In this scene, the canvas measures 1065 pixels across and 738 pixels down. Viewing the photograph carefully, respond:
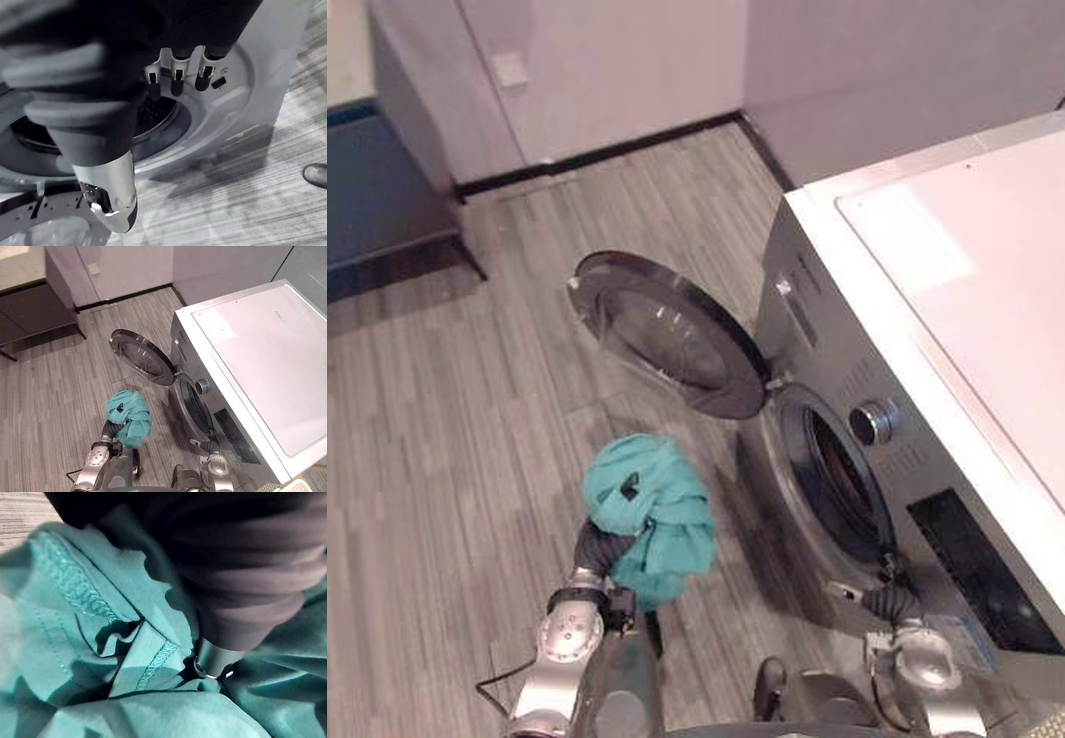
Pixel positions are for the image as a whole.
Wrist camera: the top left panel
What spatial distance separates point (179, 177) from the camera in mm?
510

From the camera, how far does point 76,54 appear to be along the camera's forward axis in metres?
0.04

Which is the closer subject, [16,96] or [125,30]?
[125,30]

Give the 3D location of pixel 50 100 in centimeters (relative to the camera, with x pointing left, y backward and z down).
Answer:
(3.8, -5.4, -1.0)

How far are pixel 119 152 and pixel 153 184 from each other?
538 mm

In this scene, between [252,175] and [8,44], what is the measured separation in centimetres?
61.4

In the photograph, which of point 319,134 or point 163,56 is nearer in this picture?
point 163,56

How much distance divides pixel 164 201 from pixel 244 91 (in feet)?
1.88

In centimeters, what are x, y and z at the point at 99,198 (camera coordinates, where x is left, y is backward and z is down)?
(3.0, -7.8, 3.5)

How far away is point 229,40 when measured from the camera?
0.09m

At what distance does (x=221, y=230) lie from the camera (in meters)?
0.53

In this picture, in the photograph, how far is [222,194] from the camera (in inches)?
21.49

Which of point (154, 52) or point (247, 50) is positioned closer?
point (154, 52)

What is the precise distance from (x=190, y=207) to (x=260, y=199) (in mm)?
240

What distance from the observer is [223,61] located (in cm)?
17.2

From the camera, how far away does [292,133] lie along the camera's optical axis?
0.48m

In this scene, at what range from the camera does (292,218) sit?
17.29 inches
